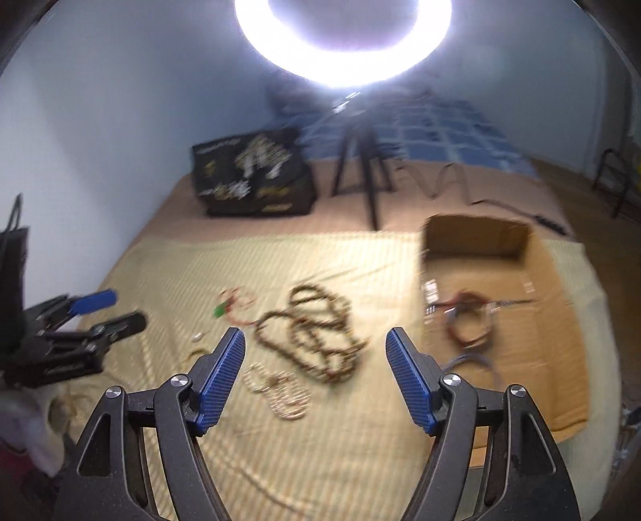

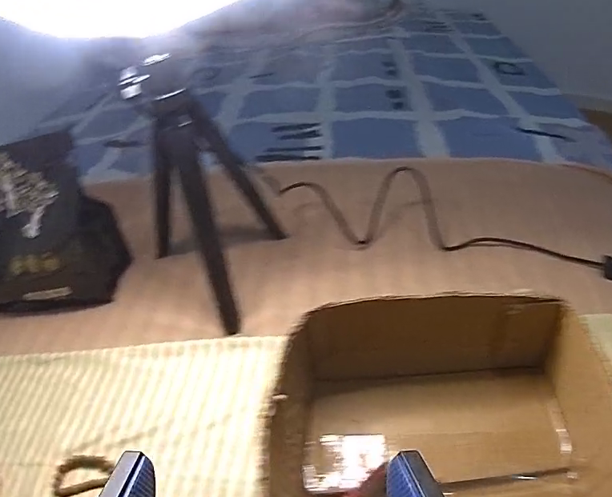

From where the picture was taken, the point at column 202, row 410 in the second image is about 298mm away.
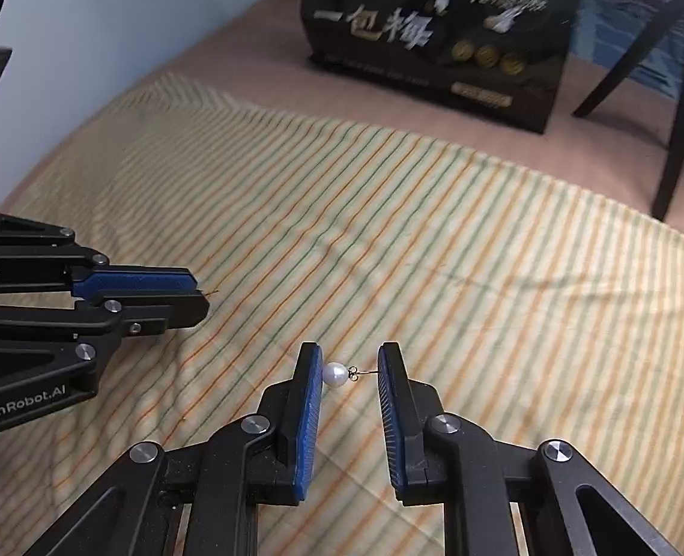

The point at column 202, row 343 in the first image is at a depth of 279mm.
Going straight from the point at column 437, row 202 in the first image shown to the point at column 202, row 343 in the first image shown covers 425mm.
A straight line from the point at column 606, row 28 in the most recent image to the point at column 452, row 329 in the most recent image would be 691mm long.
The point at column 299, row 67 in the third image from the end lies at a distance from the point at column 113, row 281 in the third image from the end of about 521mm.
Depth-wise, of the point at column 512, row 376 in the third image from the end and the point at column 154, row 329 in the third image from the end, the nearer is the point at column 512, row 376 in the third image from the end.
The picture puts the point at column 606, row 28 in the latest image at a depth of 427mm.
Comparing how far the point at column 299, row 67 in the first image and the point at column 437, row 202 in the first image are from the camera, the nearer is the point at column 299, row 67 in the first image.
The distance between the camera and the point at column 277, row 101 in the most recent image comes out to 290mm.
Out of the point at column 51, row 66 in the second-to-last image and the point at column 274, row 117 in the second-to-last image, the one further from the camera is the point at column 51, row 66 in the second-to-last image.
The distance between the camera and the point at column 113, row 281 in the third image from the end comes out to 393mm.
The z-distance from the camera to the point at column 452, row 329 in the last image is 168mm.
